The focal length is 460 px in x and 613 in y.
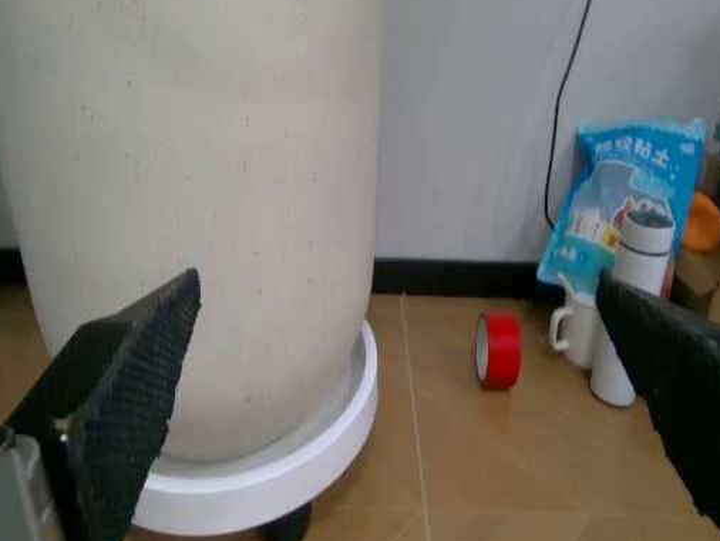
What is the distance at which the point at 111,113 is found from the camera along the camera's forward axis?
0.33 m

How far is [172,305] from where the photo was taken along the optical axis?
0.10 m

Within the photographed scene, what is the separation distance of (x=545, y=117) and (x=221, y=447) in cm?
72.3

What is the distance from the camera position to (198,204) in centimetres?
35.7

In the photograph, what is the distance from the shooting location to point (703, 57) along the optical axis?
82.2 centimetres

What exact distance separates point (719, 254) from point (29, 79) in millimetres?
894

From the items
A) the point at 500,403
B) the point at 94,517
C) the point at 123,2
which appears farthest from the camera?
the point at 500,403

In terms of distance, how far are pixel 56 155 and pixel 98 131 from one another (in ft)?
0.15

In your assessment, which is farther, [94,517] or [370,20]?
[370,20]

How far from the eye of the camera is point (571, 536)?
21.34 inches

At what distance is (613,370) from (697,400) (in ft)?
2.29

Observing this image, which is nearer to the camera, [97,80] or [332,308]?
[97,80]

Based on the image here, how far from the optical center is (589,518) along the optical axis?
1.840 feet

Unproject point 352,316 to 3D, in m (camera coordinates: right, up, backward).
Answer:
(-0.008, -0.037, -0.489)

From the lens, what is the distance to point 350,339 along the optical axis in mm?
504

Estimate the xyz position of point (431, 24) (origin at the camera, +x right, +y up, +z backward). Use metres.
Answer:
(0.127, 0.325, -0.812)

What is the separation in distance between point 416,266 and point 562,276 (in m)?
0.28

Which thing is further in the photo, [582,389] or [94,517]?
[582,389]

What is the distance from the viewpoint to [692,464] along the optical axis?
0.09 m

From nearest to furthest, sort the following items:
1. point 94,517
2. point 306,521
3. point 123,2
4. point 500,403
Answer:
point 94,517, point 123,2, point 306,521, point 500,403

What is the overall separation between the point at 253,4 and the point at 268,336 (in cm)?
20.7

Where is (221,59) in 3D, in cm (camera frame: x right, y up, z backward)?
(-10.1, 11.5, -33.1)

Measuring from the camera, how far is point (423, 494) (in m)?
0.58
